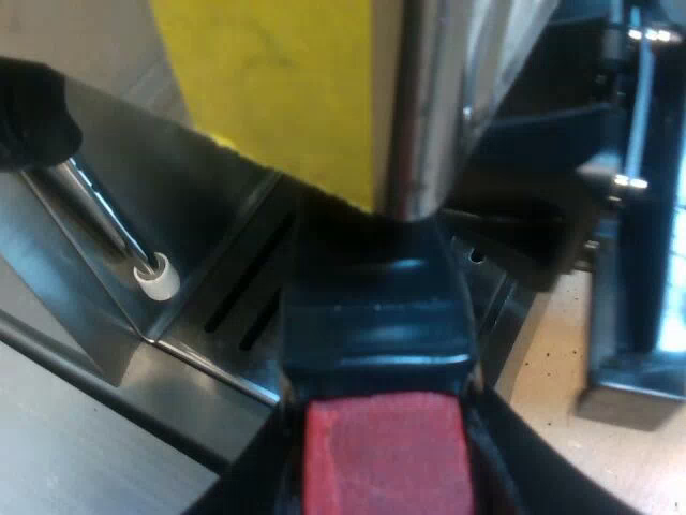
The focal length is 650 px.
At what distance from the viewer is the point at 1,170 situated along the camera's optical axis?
150 mm

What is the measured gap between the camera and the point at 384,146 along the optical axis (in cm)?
6.6

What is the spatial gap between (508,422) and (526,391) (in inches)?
8.47

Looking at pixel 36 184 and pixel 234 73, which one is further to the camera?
pixel 36 184

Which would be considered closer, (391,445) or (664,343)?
(391,445)

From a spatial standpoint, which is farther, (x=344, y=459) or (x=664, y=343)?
(x=664, y=343)

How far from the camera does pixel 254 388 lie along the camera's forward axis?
0.790 ft

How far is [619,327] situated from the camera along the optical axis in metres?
0.139

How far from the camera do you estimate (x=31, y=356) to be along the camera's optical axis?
10.11 inches

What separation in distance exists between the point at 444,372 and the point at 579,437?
0.228 m

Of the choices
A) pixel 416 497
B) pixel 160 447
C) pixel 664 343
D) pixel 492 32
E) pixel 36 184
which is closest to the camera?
pixel 492 32

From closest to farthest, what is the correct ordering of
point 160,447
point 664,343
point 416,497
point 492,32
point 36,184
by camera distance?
point 492,32 < point 416,497 < point 664,343 < point 36,184 < point 160,447

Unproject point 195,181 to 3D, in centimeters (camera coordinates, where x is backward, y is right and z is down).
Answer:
(-23.7, -5.7, -3.4)

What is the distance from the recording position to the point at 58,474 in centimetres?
23.2

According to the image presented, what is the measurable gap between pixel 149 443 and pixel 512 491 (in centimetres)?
18.8

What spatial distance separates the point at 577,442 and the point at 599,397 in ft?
0.539

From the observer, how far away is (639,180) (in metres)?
0.136

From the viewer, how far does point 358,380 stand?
0.286ft

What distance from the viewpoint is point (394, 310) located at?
0.294ft

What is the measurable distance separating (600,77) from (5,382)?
0.753ft

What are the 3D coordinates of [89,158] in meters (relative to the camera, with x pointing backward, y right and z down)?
(-0.181, -0.072, -0.032)

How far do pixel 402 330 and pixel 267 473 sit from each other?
0.026 m

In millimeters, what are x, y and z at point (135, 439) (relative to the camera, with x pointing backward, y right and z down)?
(-238, -79, 60)
